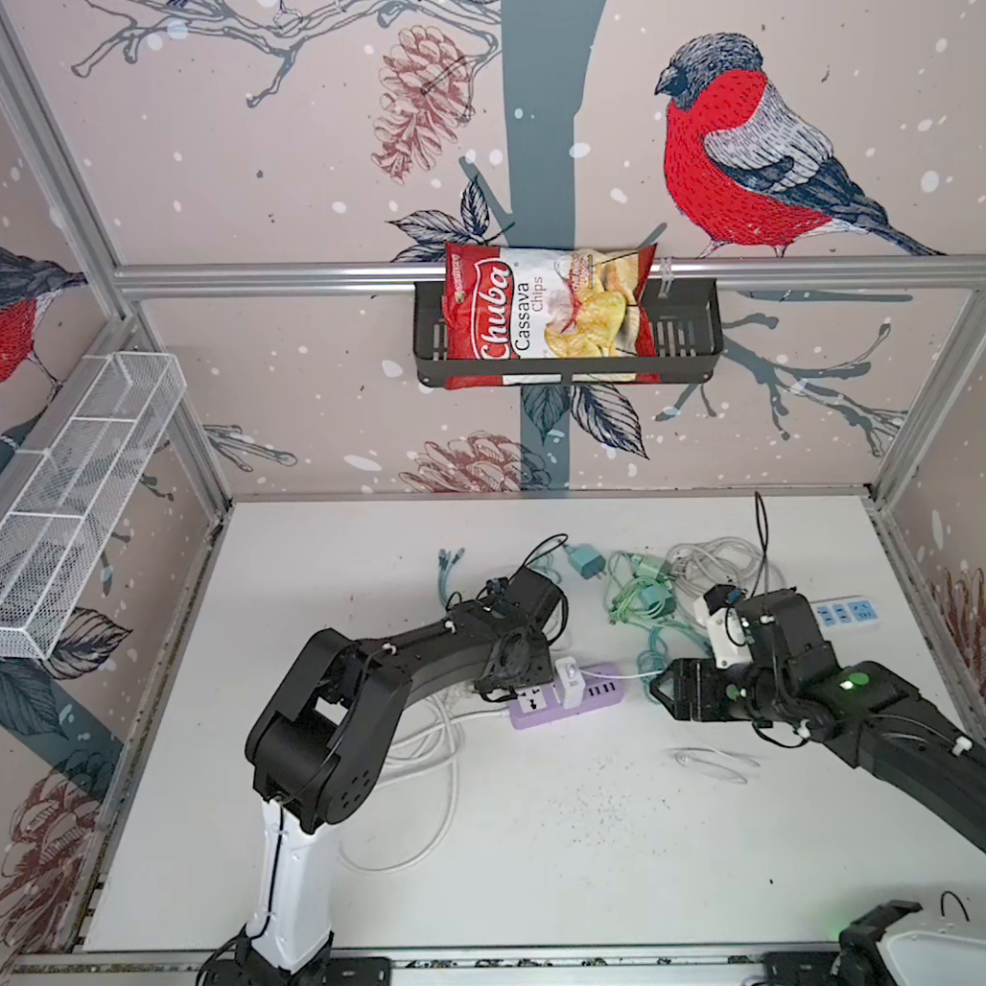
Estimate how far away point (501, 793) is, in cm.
89.0
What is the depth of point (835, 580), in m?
1.13
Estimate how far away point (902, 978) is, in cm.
62.1
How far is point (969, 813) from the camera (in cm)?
49.8
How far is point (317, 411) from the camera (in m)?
1.15
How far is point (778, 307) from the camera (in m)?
1.04
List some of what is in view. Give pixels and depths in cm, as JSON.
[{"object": "red cassava chips bag", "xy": [514, 315], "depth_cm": 90.8}, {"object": "white wire mesh basket", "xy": [14, 587], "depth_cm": 72.2}]
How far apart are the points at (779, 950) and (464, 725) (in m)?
0.45
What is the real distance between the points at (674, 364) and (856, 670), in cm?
51.3
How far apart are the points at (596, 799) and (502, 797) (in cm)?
12.0
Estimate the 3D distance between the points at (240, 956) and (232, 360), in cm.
83.6
